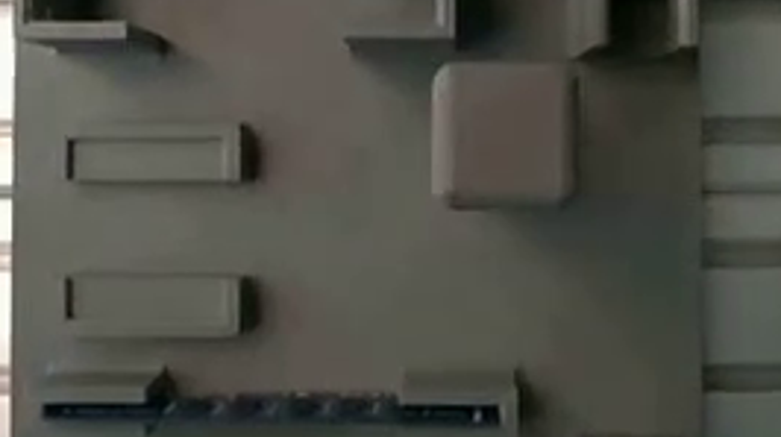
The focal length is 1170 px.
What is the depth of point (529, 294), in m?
0.37
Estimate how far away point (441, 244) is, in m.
0.37
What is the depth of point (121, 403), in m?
0.35
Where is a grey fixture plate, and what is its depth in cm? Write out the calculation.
Pixel: (309, 321)
Endpoints: (16, 229), (700, 237)
Apparent size = √((700 - 16)² + (237 - 229)²) = 684 px
Actual size ≈ 21.7 cm
Depth = focal length · actual size / apparent size = 1170 · 21.7 / 684 = 37.1 cm
